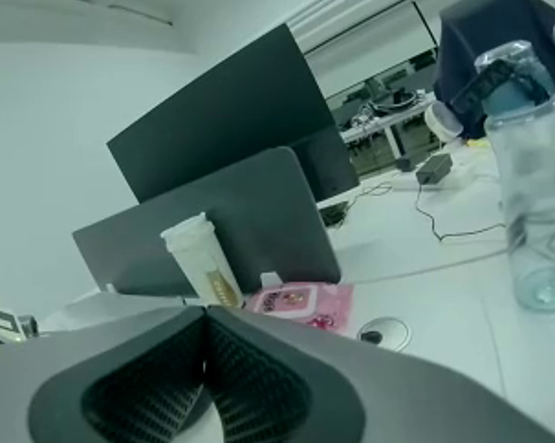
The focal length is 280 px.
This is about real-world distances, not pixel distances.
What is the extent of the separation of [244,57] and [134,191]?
51.2 cm

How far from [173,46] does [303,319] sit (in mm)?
3591

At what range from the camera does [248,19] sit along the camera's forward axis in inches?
105.32

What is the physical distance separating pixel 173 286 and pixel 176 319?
593 millimetres

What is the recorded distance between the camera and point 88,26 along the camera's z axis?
1.805m

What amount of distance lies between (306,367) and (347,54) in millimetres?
3652

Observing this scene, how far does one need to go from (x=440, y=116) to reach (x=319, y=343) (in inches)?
39.12

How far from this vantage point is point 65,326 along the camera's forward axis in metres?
0.593

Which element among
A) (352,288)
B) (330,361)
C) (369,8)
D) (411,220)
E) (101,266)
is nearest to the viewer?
(330,361)

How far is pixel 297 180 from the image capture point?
40.5 centimetres

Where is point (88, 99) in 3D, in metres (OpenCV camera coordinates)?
(-1.474, -0.946, 1.710)

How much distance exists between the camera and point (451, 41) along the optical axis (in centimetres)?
74.8

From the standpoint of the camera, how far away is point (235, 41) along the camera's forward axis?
9.341 ft

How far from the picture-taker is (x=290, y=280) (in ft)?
1.605

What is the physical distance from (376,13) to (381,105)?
123.8 centimetres

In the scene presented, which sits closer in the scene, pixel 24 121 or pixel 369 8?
pixel 24 121

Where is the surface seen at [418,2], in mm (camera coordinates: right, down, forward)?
(1681, -2242, 2406)

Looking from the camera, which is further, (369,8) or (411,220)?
(369,8)

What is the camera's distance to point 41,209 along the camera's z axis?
1.296m

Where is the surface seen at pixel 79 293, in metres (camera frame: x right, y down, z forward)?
(-1.168, 0.494, 1.418)

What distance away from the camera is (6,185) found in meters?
1.121

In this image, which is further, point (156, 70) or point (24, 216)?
point (156, 70)

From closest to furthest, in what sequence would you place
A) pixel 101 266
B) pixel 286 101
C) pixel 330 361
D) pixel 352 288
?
pixel 330 361 < pixel 352 288 < pixel 286 101 < pixel 101 266
